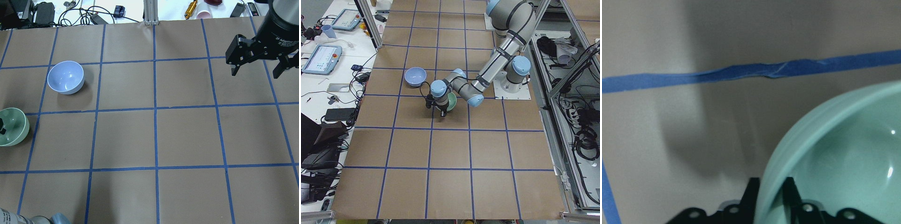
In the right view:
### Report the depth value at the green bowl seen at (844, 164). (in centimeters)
Around 15.8cm

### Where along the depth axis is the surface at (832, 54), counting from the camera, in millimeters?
Around 148mm

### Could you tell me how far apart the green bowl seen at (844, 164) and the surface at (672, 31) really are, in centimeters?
Around 14.8cm

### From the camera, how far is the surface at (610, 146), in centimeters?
Around 14.8cm

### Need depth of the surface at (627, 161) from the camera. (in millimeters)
Around 152mm

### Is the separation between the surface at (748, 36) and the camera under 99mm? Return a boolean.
False

